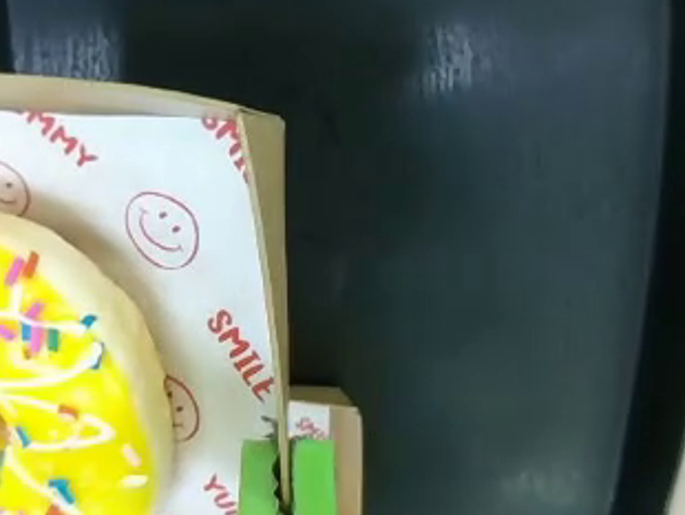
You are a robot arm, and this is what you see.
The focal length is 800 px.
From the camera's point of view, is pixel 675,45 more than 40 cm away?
No.
